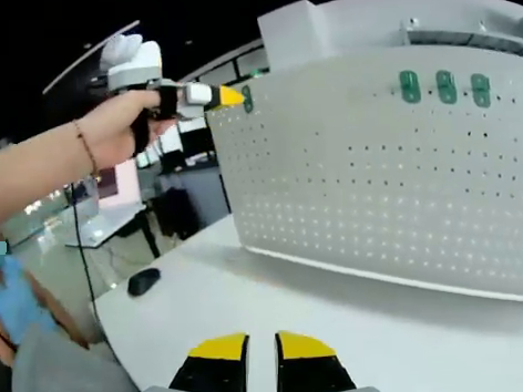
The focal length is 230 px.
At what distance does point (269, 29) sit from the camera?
8.002 ft

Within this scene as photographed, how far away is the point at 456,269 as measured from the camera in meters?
0.265

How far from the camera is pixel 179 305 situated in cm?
40.7

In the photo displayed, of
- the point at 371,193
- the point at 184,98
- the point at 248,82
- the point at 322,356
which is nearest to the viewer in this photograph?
the point at 322,356

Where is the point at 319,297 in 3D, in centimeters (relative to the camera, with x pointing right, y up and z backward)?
(9.9, -17.0, -36.3)

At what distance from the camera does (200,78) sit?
427.6 cm

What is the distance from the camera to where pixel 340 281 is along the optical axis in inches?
15.22

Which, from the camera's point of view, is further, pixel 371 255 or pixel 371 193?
pixel 371 255

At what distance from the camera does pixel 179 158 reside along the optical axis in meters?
2.926

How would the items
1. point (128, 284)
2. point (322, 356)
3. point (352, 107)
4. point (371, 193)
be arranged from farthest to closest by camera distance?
1. point (128, 284)
2. point (371, 193)
3. point (352, 107)
4. point (322, 356)

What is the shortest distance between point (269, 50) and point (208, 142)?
1.491 m

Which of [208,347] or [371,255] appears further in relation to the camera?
[371,255]

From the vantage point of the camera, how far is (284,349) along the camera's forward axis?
0.268 feet

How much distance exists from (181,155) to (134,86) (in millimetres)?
2885

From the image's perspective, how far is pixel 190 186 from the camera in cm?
263.4

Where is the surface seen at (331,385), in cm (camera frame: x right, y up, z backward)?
(2.4, -6.2, -5.6)

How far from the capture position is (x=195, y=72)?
421.4 cm

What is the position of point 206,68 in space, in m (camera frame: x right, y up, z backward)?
(-1.054, 2.539, -4.036)

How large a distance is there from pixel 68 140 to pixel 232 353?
0.229 metres

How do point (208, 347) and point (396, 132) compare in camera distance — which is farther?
point (396, 132)

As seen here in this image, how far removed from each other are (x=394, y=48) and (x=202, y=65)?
4.548m

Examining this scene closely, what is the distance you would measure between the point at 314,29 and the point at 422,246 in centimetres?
277.3

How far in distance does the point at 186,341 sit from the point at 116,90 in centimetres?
37.5
